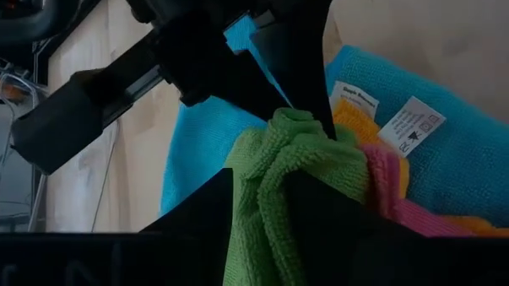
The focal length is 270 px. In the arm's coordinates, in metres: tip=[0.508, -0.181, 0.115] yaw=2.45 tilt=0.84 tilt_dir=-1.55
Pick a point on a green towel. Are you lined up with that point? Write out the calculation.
Green towel: pixel (272, 189)
Where the gripper would land, going straight down: (266, 184)
Gap right in the picture ≈ 0.005 m
Gap up in the picture ≈ -0.003 m
Picture right, in the arm's axes = (cos(yaw), sin(yaw)) = (cos(2.45), sin(2.45)) = (-0.770, 0.638)
Picture up, in the arm's axes = (-sin(yaw), cos(yaw)) = (-0.638, -0.770)
Move = gap right × picture right + gap up × picture up = 0.005 × (-0.770, 0.638) + (-0.003) × (-0.638, -0.770) = (-0.002, 0.005) m
Target = tip + move = (0.508, -0.181) + (-0.002, 0.005) = (0.506, -0.176) m
Length of the move = √((-0.002)² + 0.005²) = 0.005 m
Lined up (within 0.02 m)? 0.005 < 0.02, so yes
